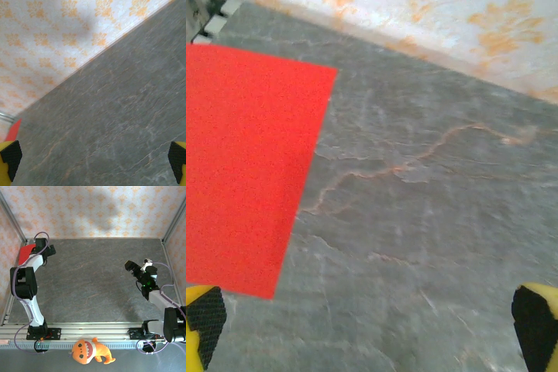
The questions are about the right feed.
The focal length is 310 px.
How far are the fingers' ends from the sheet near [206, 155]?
Roughly 7 in.
